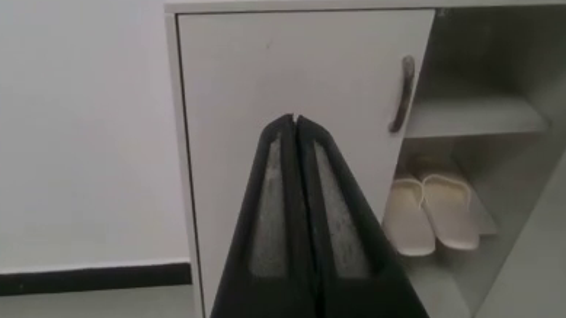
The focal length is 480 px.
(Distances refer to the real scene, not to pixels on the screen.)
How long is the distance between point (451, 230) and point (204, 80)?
446 millimetres

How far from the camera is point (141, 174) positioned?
771 mm

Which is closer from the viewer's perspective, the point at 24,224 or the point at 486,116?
the point at 486,116

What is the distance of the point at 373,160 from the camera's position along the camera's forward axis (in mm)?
496

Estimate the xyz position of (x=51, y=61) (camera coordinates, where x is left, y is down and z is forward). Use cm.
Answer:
(31.5, -13.2, 62.7)

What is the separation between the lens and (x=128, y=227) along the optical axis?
2.760 feet

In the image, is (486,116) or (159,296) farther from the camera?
(159,296)

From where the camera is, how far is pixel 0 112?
660 millimetres

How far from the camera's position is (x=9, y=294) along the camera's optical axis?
34.81 inches

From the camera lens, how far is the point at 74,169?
2.441 ft

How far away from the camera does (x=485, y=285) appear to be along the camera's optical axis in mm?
749

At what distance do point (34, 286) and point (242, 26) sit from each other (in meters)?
0.759

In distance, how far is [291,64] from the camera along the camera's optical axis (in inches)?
15.97

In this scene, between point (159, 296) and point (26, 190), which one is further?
point (159, 296)

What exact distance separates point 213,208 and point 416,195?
0.361 meters

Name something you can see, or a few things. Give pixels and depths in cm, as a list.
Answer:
- white slippers [441,212]: 70.9 cm

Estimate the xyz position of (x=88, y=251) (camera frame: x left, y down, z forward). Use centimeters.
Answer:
(36.2, 17.2, 86.5)

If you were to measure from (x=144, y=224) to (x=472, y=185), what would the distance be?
1.821ft
